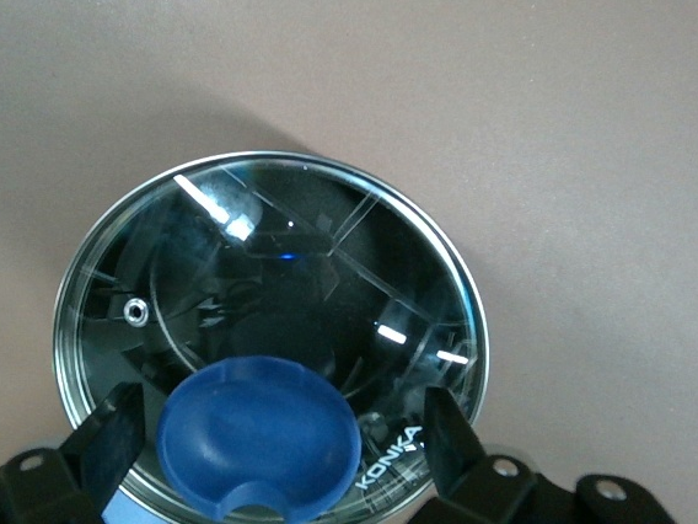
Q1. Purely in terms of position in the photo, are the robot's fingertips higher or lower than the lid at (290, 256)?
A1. lower

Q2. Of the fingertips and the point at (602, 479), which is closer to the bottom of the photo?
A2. the point at (602, 479)

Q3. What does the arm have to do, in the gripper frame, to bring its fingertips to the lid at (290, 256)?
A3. 0.1 inches to the left; 1.8 inches up; 2.7 inches forward

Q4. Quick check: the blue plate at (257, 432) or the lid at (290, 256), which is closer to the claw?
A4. the blue plate

